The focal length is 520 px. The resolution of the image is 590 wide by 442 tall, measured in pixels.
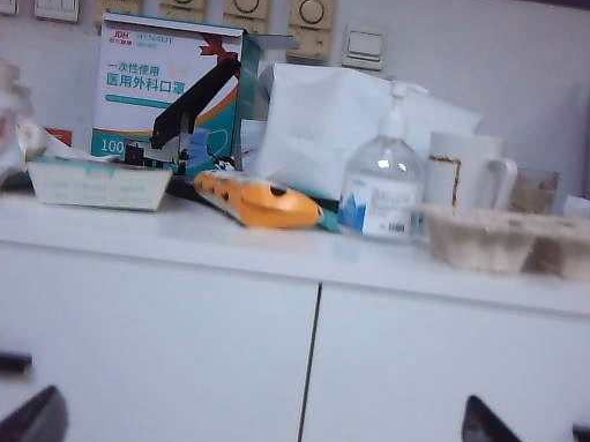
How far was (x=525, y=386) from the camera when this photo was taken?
43.4 cm

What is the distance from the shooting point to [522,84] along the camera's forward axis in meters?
1.072

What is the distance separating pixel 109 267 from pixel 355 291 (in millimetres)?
197

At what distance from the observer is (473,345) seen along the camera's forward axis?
430 millimetres

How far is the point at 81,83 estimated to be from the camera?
106.2cm

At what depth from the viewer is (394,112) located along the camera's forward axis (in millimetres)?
535

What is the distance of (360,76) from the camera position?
659mm

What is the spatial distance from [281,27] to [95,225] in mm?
736

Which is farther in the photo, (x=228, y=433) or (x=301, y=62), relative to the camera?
(x=301, y=62)

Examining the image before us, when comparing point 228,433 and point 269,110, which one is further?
point 269,110

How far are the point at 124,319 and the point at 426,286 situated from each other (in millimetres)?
245

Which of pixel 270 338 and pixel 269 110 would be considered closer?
pixel 270 338

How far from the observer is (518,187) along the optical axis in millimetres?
859

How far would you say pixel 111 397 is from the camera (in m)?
0.443

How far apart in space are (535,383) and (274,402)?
0.215 meters

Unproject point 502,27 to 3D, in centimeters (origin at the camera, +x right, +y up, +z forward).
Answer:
(42.6, 39.8, 105.2)

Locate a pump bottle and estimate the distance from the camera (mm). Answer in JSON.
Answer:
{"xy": [383, 185], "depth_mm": 510}

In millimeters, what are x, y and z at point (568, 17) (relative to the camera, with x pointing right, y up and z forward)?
(561, 417, 1048)
